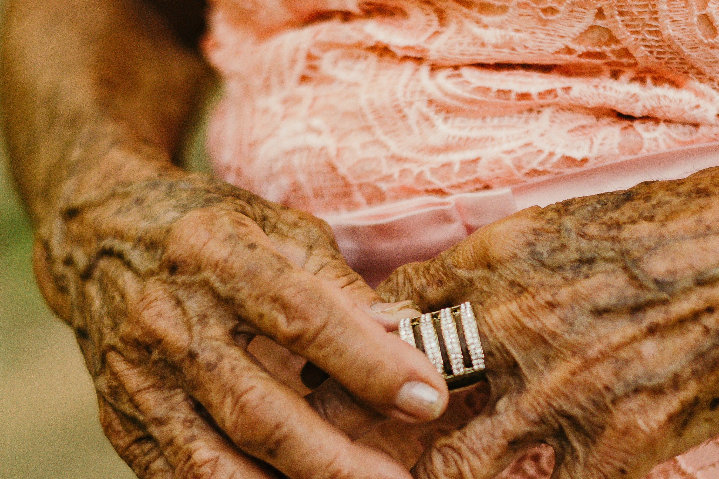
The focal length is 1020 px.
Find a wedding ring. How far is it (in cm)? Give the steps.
Location: (447, 343)
Edges: (409, 317), (483, 375)
Apparent span = √((483 − 409)² + (375 − 317)²) = 94 px
Physical span ≈ 2.5 cm
Distance = focal length × physical span / apparent span = 1020 × 2.5 / 94 = 27.1 cm
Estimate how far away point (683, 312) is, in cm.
25.7
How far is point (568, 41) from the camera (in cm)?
28.9
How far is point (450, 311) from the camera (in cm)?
27.1
